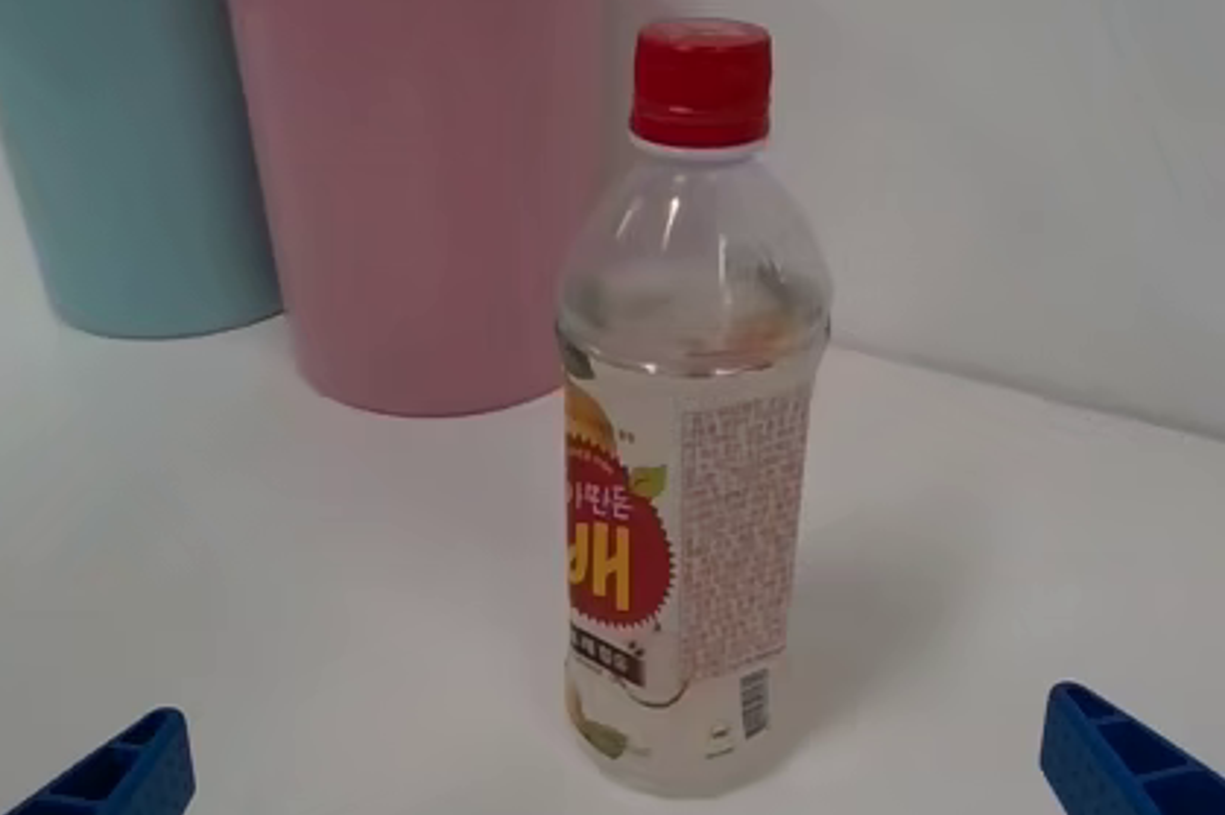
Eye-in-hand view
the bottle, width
around 0.058 metres

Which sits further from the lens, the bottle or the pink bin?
the pink bin

